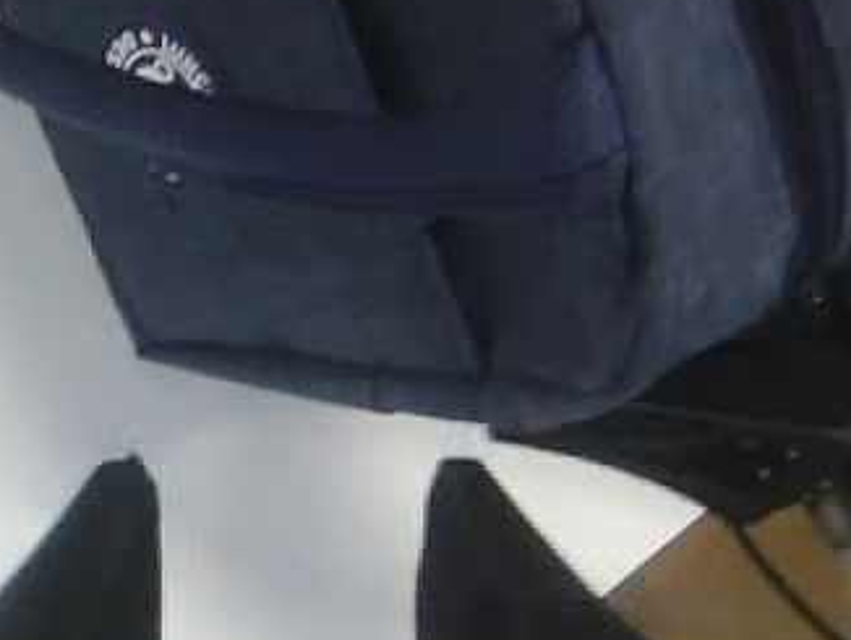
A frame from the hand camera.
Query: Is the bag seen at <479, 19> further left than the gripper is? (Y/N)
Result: N
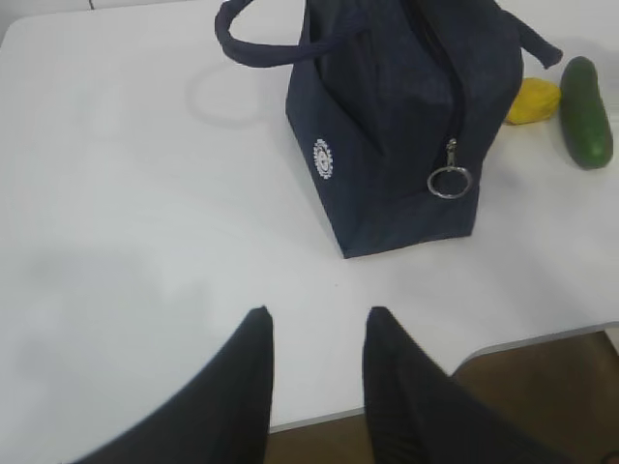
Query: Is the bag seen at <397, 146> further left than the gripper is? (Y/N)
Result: N
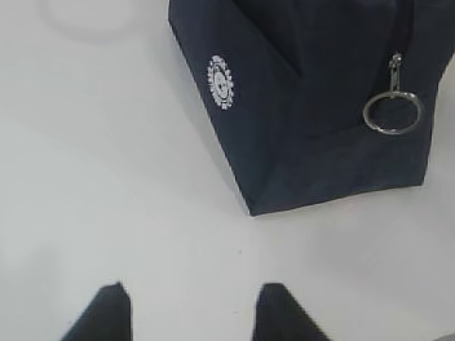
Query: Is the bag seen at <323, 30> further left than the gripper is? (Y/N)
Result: N
